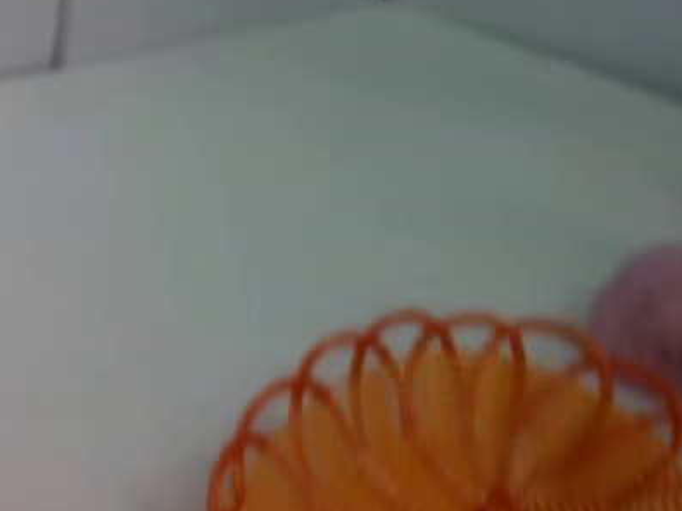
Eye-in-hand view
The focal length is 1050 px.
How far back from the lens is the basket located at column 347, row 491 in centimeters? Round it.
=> 29
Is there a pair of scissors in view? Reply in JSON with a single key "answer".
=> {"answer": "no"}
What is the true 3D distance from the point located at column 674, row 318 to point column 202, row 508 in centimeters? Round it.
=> 18
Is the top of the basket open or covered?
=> The top of the basket is open.
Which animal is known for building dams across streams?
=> The beaver
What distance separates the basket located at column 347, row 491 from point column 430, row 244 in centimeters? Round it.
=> 19
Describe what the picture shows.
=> An orange basket with a looped rim sits on a pale surface, with a blurry pinkish round object beside it at the right edge.
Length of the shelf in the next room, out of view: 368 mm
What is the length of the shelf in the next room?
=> 368 mm
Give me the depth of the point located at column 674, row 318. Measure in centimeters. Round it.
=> 38
